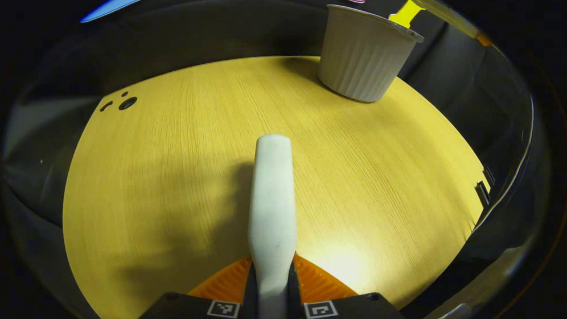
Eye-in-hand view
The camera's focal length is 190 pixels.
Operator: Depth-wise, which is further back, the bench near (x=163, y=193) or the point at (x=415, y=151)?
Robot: I think the point at (x=415, y=151).
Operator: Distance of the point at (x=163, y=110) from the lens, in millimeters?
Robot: It's about 273 millimeters away.
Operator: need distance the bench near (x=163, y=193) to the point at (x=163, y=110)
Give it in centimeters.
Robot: It's about 19.3 centimeters.
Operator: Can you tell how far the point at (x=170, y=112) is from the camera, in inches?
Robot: 10.7 inches from the camera.
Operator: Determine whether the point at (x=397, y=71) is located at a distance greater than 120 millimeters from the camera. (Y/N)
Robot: Y
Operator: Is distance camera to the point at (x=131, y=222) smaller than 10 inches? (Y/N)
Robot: Y
